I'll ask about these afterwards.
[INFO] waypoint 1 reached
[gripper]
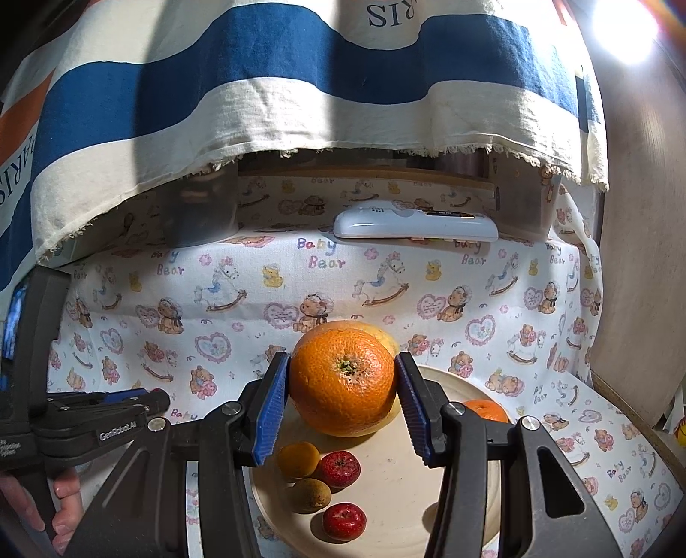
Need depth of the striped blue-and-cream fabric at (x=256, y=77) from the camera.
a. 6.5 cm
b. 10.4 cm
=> b
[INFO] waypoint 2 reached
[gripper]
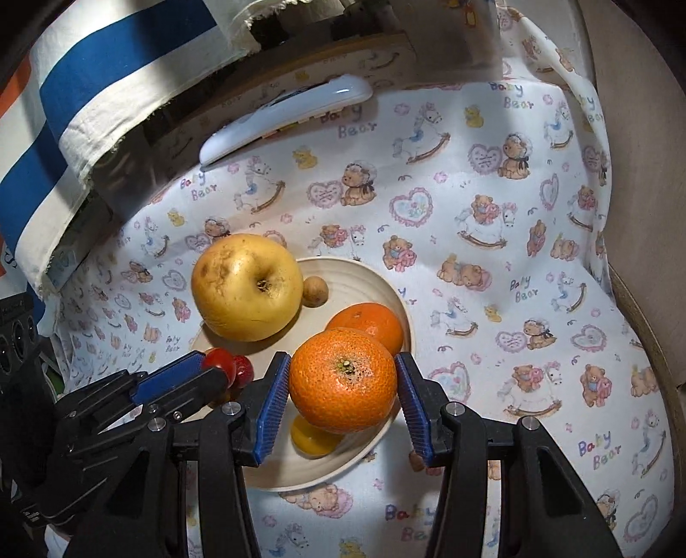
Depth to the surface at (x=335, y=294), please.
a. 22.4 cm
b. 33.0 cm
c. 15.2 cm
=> a
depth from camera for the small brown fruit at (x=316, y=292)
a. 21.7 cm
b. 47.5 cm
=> a
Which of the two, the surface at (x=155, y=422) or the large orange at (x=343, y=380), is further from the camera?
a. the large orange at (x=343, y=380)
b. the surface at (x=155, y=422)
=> a
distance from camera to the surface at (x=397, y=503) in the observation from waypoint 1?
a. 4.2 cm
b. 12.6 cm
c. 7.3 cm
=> b
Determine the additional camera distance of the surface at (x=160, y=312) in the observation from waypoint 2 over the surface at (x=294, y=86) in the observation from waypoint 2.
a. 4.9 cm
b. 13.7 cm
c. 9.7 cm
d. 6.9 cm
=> d
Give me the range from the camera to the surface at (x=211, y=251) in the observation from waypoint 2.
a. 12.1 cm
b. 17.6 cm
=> b
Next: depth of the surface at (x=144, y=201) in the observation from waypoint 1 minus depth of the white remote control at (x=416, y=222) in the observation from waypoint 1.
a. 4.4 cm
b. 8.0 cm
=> b
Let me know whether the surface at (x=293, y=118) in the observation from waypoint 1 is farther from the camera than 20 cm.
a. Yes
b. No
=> b
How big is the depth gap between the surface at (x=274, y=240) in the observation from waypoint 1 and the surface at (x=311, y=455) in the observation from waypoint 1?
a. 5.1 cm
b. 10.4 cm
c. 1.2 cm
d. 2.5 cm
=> a
